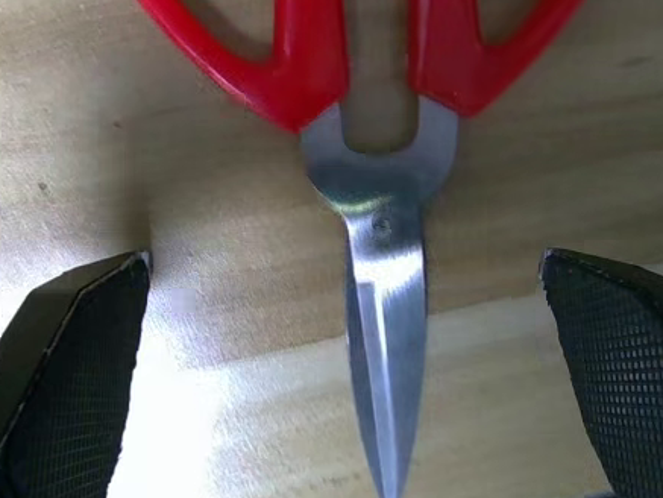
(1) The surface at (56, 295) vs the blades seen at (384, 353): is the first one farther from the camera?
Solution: Nope.
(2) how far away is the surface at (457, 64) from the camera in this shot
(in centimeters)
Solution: 9.8 centimeters.
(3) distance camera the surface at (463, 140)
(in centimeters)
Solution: 10.8 centimeters.
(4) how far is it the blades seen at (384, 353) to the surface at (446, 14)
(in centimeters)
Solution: 6.1 centimeters.
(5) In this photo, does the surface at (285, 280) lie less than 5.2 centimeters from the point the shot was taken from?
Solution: Nope.
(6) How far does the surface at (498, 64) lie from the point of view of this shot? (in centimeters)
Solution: 10.0 centimeters.
